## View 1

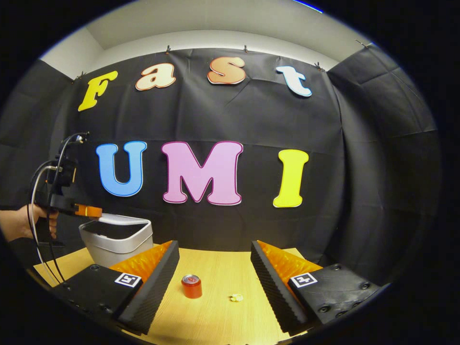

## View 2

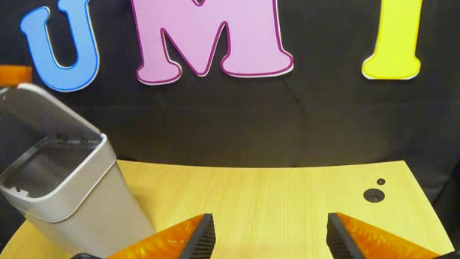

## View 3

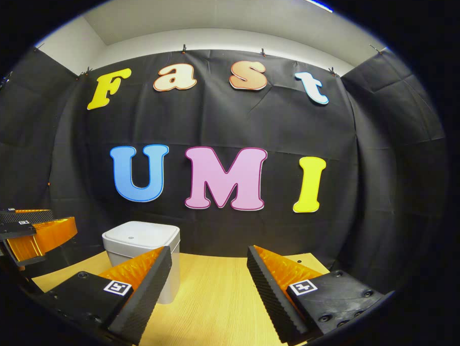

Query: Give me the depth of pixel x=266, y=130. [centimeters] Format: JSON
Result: {"answer_cm": 69.7}
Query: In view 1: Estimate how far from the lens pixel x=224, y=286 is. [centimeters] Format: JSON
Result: {"answer_cm": 43.5}
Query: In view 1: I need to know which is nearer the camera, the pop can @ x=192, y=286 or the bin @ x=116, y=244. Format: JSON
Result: {"answer": "bin"}
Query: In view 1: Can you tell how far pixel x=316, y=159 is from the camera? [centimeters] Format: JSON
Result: {"answer_cm": 67.9}
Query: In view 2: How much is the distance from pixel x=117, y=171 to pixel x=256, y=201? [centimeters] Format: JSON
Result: {"answer_cm": 35.0}
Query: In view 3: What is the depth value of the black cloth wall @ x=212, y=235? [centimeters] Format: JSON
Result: {"answer_cm": 73.9}
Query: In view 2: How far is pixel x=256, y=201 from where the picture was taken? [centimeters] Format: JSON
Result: {"answer_cm": 58.2}
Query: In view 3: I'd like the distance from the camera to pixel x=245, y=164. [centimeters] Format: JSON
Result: {"answer_cm": 69.2}
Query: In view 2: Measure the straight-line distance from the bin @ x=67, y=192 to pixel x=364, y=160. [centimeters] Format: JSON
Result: {"answer_cm": 71.8}
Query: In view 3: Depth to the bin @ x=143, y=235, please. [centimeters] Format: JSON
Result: {"answer_cm": 38.5}
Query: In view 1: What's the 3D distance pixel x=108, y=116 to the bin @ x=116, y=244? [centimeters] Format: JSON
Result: {"answer_cm": 71.5}
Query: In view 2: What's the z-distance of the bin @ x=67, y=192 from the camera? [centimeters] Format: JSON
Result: {"answer_cm": 27.2}
